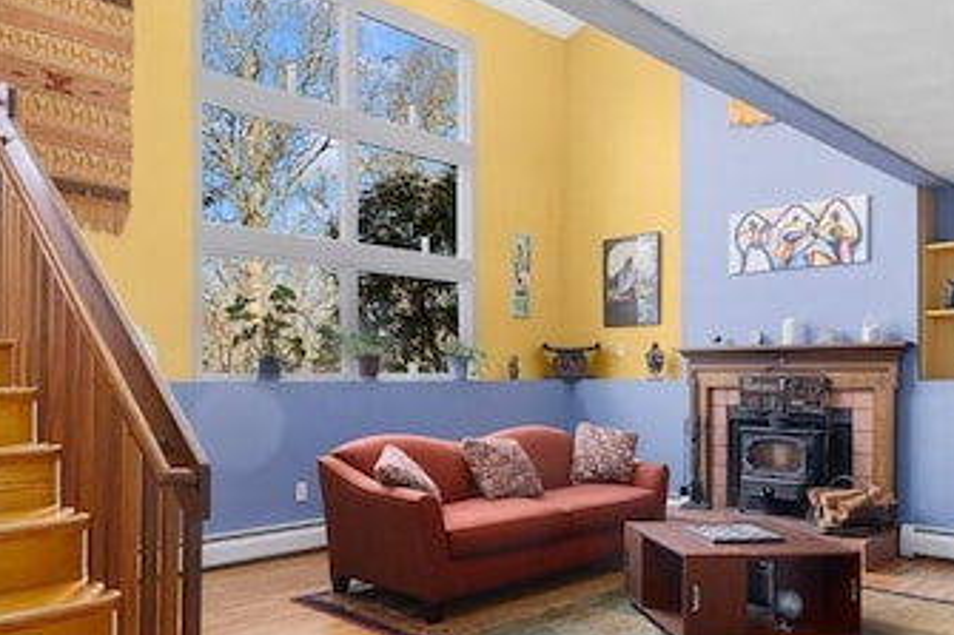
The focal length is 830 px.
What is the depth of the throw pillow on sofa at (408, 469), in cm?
419.9
